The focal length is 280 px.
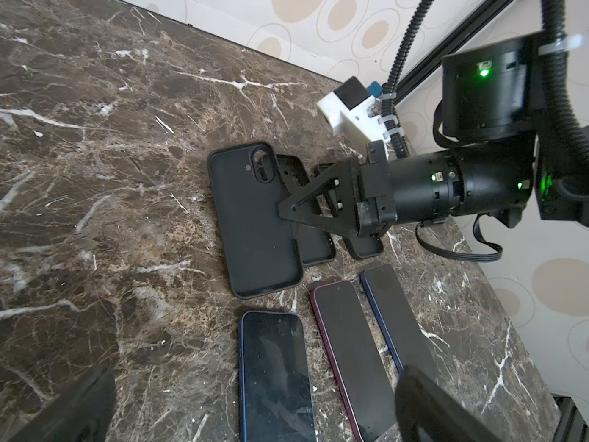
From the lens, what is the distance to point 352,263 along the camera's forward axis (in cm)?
40.4

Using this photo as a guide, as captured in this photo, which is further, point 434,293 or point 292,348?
point 434,293

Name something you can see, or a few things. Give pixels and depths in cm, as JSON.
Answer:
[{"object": "phone case", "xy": [254, 230], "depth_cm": 28.8}]

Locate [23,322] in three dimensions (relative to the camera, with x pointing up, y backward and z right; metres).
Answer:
(-0.063, -0.162, -0.178)

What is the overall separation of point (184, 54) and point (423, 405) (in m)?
0.436

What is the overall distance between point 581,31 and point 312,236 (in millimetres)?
657

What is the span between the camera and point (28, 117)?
0.706 ft

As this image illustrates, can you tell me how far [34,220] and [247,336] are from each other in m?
0.193

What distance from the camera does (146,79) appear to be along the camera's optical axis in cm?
31.7

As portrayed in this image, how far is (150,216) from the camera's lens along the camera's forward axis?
0.249 m

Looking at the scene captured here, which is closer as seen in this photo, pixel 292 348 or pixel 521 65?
pixel 521 65

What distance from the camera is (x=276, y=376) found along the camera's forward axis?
0.257m

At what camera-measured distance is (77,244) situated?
201 mm

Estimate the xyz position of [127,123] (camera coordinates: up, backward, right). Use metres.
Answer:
(0.095, -0.275, -0.175)

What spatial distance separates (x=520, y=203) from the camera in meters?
0.255

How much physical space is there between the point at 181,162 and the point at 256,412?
237mm

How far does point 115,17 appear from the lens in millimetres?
328

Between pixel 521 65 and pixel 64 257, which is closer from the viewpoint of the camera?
pixel 64 257
